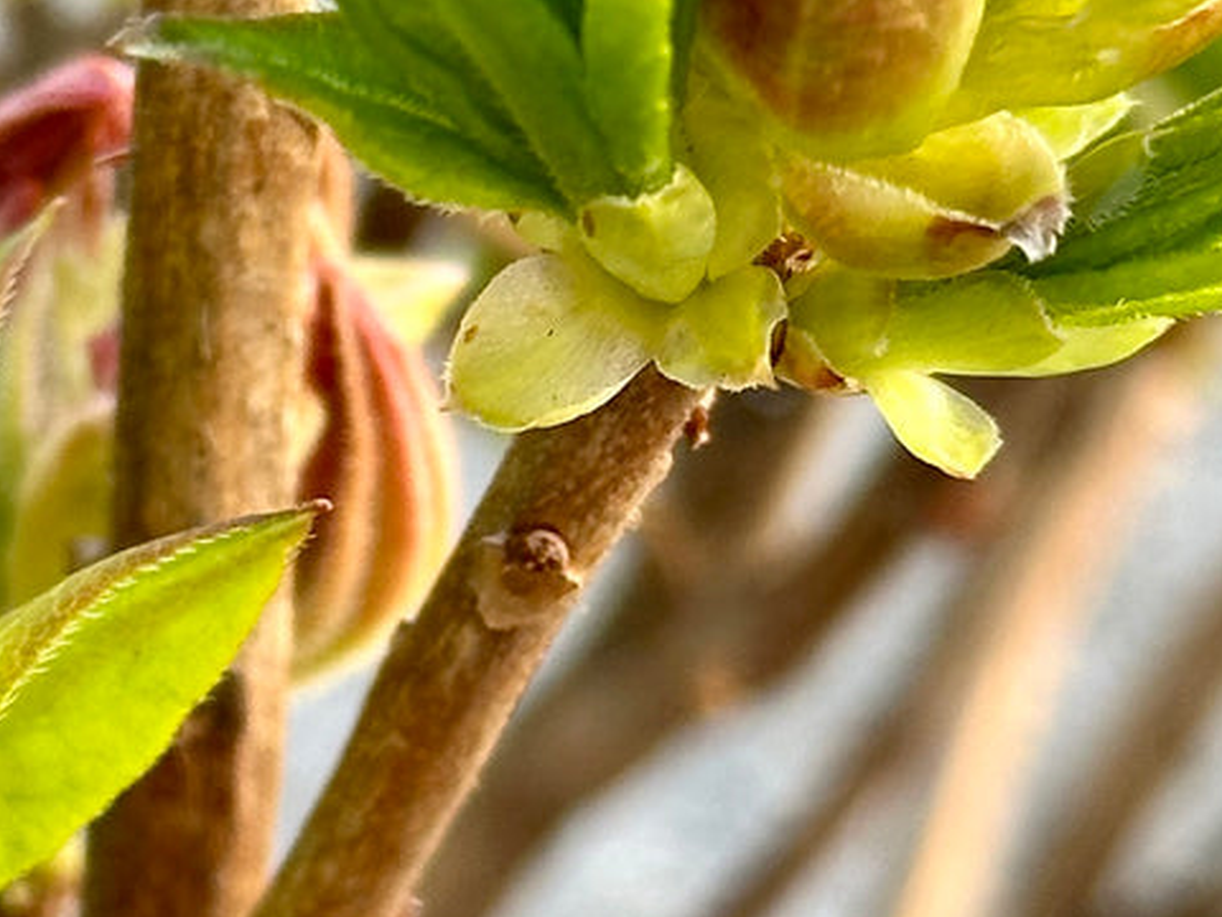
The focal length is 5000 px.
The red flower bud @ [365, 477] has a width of 0.5 cm.
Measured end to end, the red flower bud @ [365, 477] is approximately 1.2 cm.
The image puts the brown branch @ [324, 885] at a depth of 13.5 cm.
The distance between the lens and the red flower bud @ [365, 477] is 15.0 cm.
